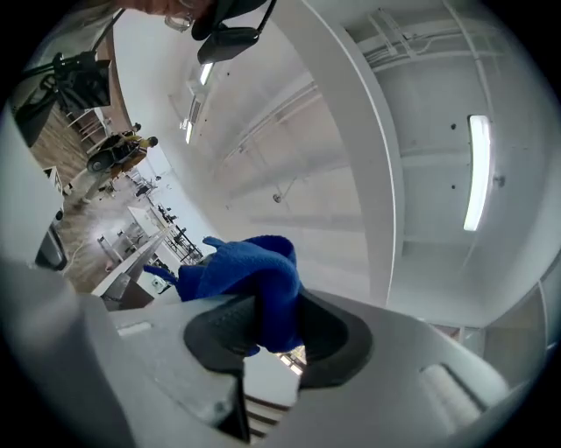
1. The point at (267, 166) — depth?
3.15 m.
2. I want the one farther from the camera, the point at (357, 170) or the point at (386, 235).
The point at (386, 235).
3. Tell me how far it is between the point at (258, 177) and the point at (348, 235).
2.84 m.
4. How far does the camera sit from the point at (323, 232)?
3.39 m.
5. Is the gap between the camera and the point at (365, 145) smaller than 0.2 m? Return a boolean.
False
